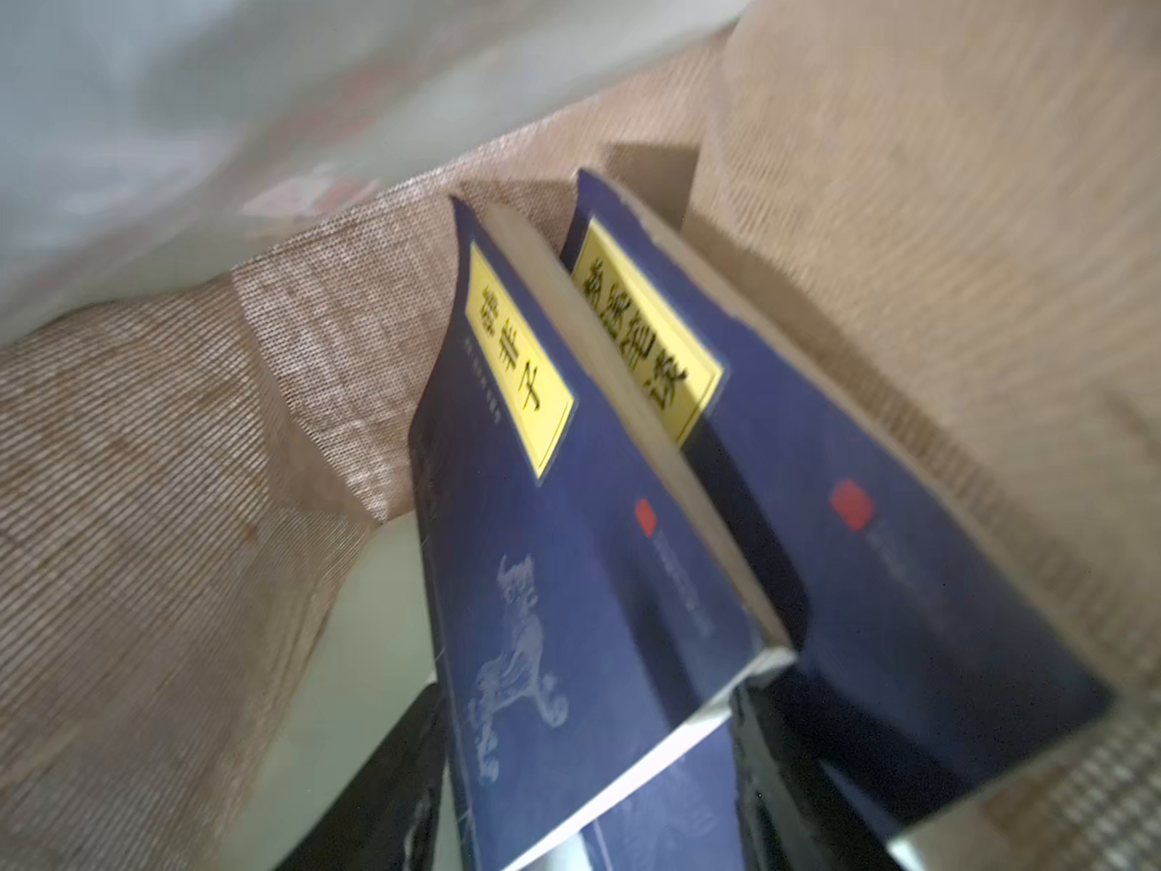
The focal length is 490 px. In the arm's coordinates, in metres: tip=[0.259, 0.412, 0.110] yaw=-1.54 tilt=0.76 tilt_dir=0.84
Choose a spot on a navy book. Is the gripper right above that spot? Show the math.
Navy book: at (599, 609)
Spot straight below the gripper: (630, 679)
Gap right in the picture ≈ -0.012 m
Gap up in the picture ≈ 0.011 m
Picture right, in the arm's axes = (cos(yaw), sin(yaw)) = (cos(-1.54), sin(-1.54)) = (0.031, -1.000)
Picture up, in the arm's axes = (-sin(yaw), cos(yaw)) = (1.000, 0.031)
Move = gap right × picture right + gap up × picture up = -0.012 × (0.031, -1.000) + 0.011 × (1.000, 0.031) = (0.011, 0.012) m
New position = tip + move = (0.259, 0.412) + (0.011, 0.012) = (0.270, 0.424) m
Length of the move = √(0.011² + 0.012²) = 0.016 m
Lined up (within 0.02 m)? 0.016 < 0.02, so yes
